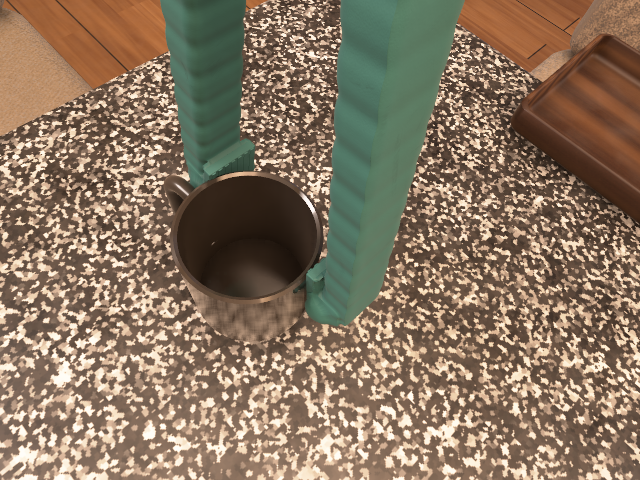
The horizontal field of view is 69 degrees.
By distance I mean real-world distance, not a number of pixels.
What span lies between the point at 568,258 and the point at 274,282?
0.30 m

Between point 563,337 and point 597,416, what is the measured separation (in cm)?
6.9

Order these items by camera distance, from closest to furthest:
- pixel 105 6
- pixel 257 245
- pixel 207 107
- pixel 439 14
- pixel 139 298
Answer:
pixel 439 14, pixel 207 107, pixel 257 245, pixel 139 298, pixel 105 6

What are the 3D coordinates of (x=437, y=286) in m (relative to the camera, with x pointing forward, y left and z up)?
(0.437, -0.110, -0.044)

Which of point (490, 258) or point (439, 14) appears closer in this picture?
point (439, 14)

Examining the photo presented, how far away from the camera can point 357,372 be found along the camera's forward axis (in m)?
0.39

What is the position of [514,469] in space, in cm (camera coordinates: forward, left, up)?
(36.9, -15.4, -18.2)

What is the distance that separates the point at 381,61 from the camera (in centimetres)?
12.6

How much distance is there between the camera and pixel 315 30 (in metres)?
0.59

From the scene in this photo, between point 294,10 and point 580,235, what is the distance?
1.431 ft

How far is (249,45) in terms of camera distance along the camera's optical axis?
0.56m

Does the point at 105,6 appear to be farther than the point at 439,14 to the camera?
Yes

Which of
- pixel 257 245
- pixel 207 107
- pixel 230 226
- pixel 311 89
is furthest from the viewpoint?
pixel 311 89

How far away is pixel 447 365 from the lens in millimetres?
402

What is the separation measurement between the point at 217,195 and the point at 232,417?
0.588 feet

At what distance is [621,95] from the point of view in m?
0.58

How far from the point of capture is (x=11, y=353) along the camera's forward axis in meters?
0.37

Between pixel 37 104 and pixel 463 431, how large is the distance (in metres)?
0.83

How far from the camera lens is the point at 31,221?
0.43 m

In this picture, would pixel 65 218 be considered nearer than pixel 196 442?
No

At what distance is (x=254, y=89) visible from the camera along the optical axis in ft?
1.74

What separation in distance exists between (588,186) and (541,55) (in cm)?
151.5

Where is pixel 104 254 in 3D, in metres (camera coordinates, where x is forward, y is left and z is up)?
(0.420, 0.195, -0.013)
